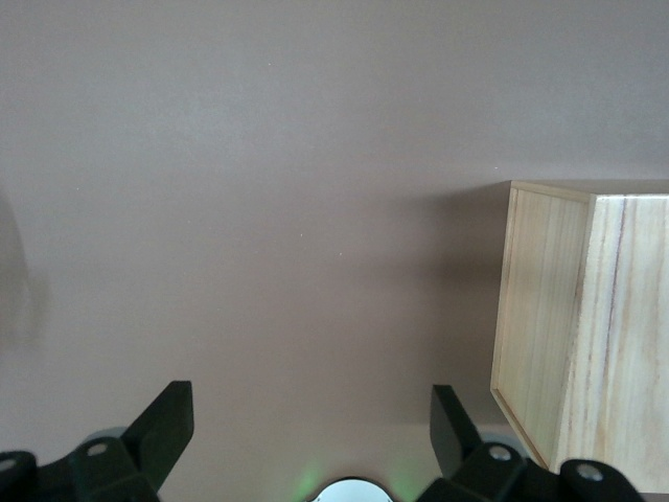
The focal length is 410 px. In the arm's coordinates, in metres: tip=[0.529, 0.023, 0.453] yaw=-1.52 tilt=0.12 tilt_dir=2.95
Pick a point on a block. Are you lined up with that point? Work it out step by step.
Block: pixel (579, 384)
Where the gripper would land: (339, 235)
Error right in the picture ≈ 0.263 m
Error up in the picture ≈ -0.135 m
Picture right, in the arm's axes = (cos(yaw), sin(yaw)) = (cos(-1.52), sin(-1.52)) = (0.051, -0.999)
Picture up, in the arm's axes = (-sin(yaw), cos(yaw)) = (0.999, 0.051)
Move = error right × picture right + error up × picture up = 0.263 × (0.051, -0.999) + (-0.135) × (0.999, 0.051) = (-0.121, -0.270) m
Goal = tip + move = (0.529, 0.023) + (-0.121, -0.270) = (0.408, -0.247) m
Length of the move = √((-0.121)² + (-0.270)²) = 0.296 m
Lined up (within 0.02 m)? 0.296 ≥ 0.02, so no
